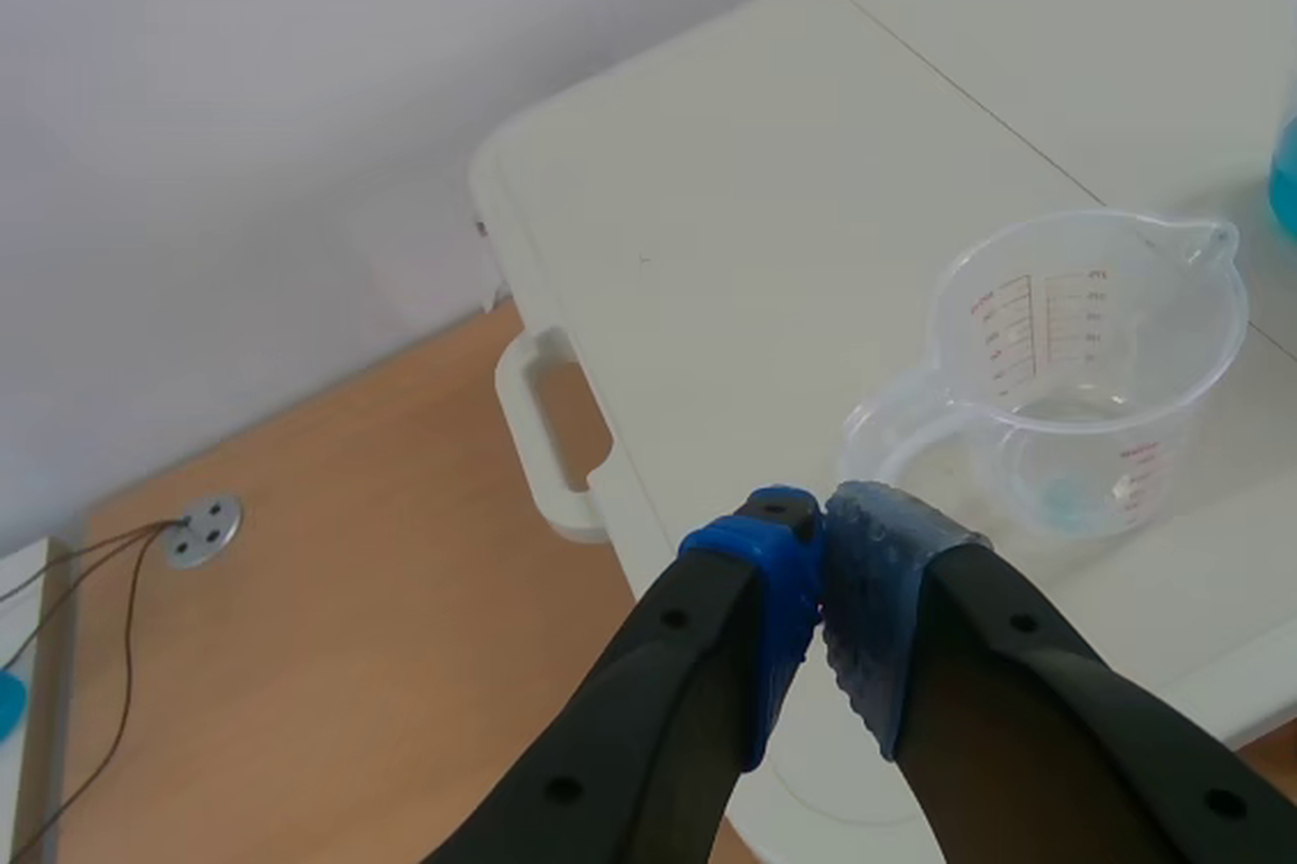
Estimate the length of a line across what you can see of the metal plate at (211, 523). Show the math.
Physical span ≈ 7.4 cm
Edges: (169, 563), (236, 497)
Apparent span = √((236 - 169)² + (563 - 497)²) = 94 px
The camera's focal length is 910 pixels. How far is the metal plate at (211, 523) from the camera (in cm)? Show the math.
Distance from the camera = focal length × physical span / apparent span = 910 × 7.4 / 94 = 71.6 cm
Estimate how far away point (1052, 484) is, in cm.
30.1
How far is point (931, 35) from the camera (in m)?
0.53
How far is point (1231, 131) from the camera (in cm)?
42.2
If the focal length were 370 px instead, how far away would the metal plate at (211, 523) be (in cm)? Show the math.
Distance from the camera = focal length × physical span / apparent span = 370 × 7.4 / 94 = 29.1 cm
